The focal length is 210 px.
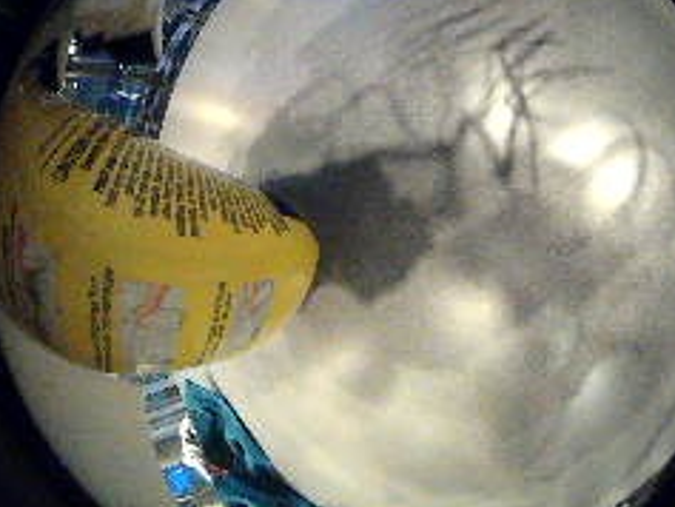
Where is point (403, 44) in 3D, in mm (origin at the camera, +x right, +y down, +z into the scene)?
(23, -83, 58)

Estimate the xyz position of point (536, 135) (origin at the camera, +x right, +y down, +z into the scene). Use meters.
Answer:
(0.057, -0.033, 0.039)

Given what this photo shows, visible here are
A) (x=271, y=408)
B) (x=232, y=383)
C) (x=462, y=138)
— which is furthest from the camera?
(x=232, y=383)

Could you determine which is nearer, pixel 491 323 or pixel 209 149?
pixel 491 323

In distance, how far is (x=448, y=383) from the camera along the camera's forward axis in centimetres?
6.6

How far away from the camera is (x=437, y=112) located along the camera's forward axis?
0.185ft

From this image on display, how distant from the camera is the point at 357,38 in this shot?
69 mm

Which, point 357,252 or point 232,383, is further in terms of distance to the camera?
point 232,383

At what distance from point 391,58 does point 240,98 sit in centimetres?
12.0

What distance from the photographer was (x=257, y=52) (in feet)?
0.379

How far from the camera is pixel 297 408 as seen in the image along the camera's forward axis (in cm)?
12.7

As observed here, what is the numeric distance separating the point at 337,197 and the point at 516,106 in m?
0.072

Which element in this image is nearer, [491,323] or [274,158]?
[491,323]

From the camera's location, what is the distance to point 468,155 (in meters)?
0.053

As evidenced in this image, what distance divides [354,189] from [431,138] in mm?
34

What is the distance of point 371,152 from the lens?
7.3 centimetres

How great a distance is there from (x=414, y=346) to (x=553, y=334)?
4.8cm

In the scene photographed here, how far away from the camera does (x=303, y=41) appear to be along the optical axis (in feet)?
0.289

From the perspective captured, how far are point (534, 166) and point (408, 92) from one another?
50 mm

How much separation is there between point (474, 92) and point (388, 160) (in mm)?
38

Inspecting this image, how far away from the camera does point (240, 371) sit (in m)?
0.171

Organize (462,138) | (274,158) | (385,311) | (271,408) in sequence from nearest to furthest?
(462,138), (385,311), (274,158), (271,408)

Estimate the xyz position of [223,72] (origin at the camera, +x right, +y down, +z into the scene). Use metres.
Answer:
(-0.118, -0.166, 0.149)
